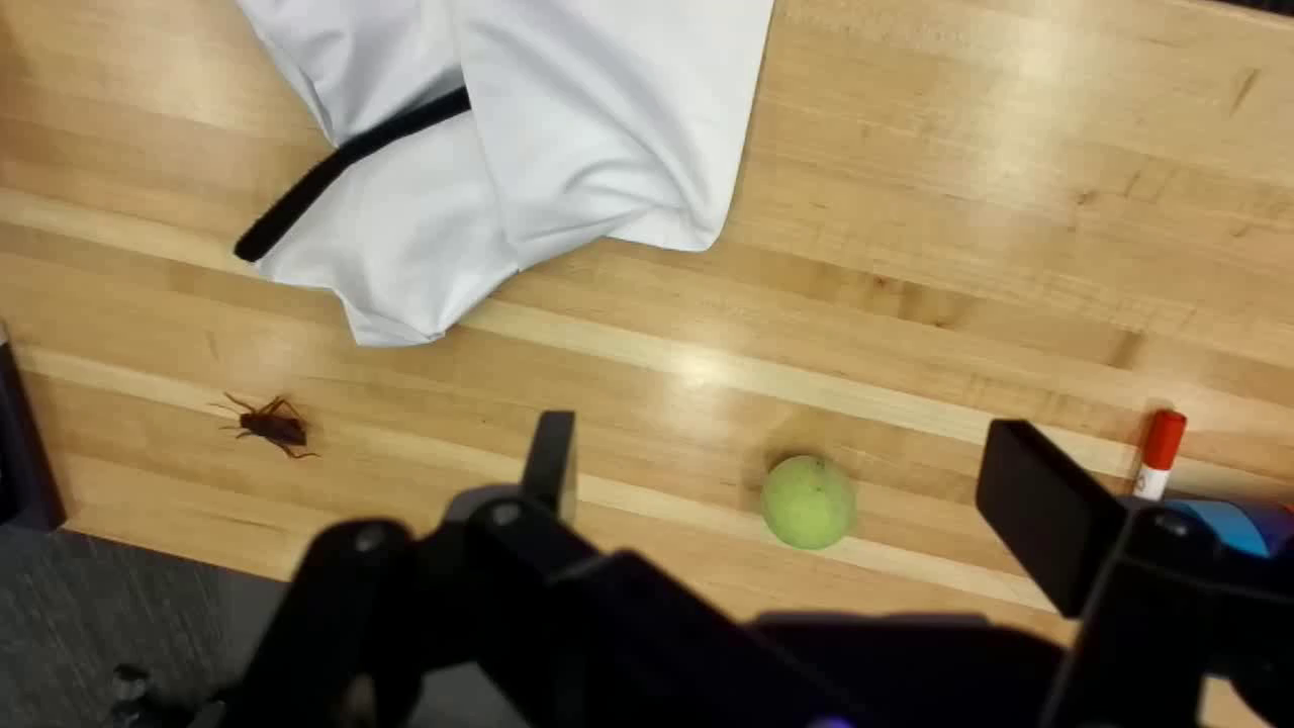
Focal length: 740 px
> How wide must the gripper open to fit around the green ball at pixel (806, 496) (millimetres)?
62 millimetres
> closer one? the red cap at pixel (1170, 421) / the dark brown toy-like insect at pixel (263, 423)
the red cap
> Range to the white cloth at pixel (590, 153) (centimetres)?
42.5 centimetres
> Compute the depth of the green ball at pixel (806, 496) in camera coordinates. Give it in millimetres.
495 millimetres
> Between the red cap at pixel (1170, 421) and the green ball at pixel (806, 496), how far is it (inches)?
9.5 inches
